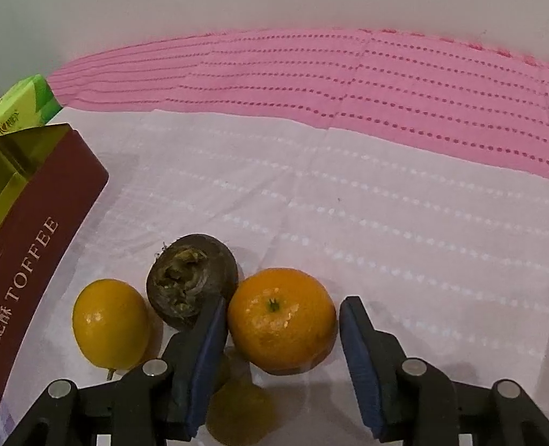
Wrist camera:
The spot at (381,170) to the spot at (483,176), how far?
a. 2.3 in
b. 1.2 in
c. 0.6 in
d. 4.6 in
a.
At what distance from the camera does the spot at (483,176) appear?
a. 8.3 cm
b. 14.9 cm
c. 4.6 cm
b.
